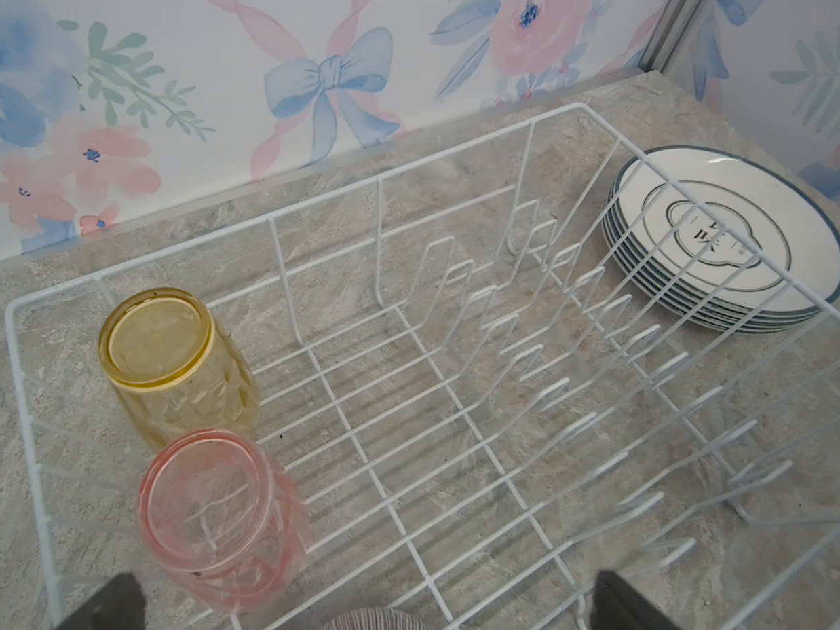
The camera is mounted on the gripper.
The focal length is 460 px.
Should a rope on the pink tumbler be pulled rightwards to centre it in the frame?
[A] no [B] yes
B

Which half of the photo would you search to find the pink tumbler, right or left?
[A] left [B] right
A

